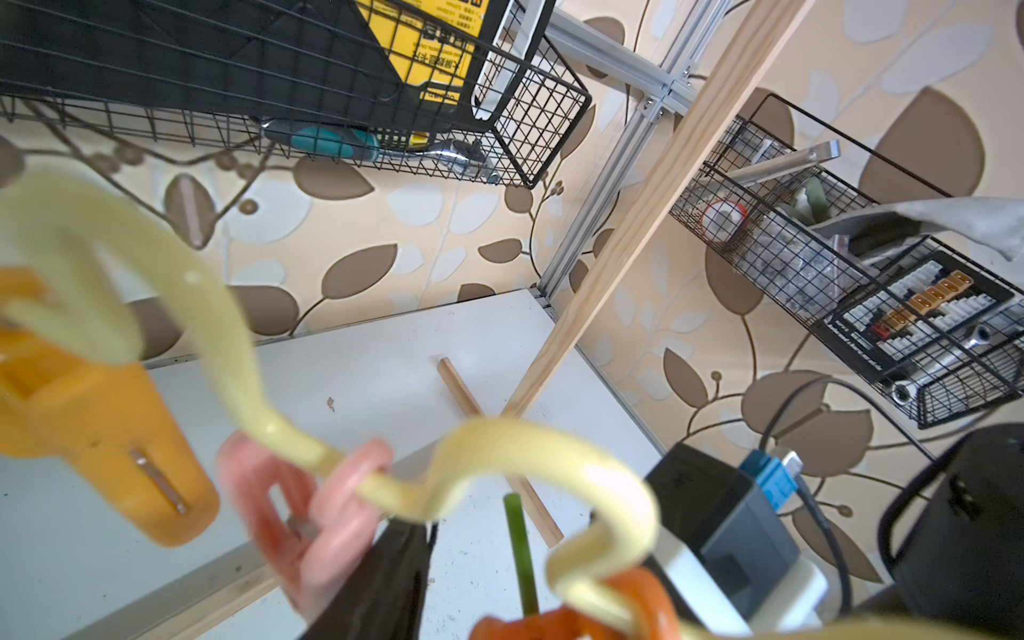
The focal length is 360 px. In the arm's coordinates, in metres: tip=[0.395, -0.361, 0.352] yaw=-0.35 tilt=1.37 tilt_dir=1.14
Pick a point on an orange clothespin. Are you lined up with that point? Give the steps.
Orange clothespin: at (634, 585)
Where the gripper would land if it went straight down: below the image
Gap right in the image: about 0.014 m
Gap up in the image: about -0.020 m (as if seen from straight overhead; perspective puts the point's pixel above the landing spot)
Image right, in the arm's axes = (cos(yaw), sin(yaw)) = (cos(-0.35), sin(-0.35)) = (0.939, -0.343)
Image up, in the arm's axes = (-sin(yaw), cos(yaw)) = (0.343, 0.939)
Move = gap right * image right + gap up * image up = 0.014 * (0.939, -0.343) + (-0.020) * (0.343, 0.939) = (0.006, -0.024) m
Target = tip + move = (0.395, -0.361) + (0.006, -0.024) = (0.401, -0.385) m
Length of the move = sqrt(0.006^2 + (-0.024)^2) = 0.025 m
Lined up (within 0.02 m)? 0.025 >= 0.02, so no
